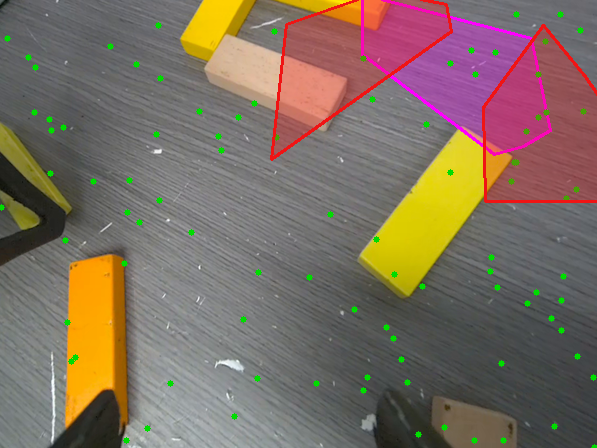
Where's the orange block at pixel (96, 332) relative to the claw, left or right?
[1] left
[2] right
1
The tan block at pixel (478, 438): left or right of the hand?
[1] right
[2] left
1
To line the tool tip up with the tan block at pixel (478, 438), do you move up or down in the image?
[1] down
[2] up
1
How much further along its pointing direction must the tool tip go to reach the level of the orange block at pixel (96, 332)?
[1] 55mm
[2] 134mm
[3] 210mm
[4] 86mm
4
